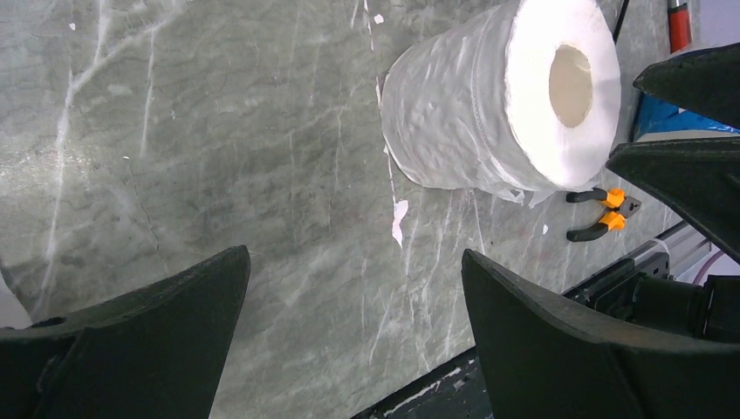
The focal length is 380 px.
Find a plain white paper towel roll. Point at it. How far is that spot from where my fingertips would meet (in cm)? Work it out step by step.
Where the fingertips would meet: at (353, 256), depth ≈ 14.9 cm
Plain white paper towel roll: at (502, 92), depth ≈ 16.6 cm
Forward = object depth - fingertip depth = 16.6 - 14.9 = 1.7 cm
Right of the fingertips ≈ 6.5 cm
Down from the fingertips ≈ -7.0 cm
Straight-line distance = √(forward² + right² + down²) = √(1.7² + 6.5² + (-7.0)²) = 9.7 cm
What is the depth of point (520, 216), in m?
0.338
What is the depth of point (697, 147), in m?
0.137
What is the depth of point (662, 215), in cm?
51.5
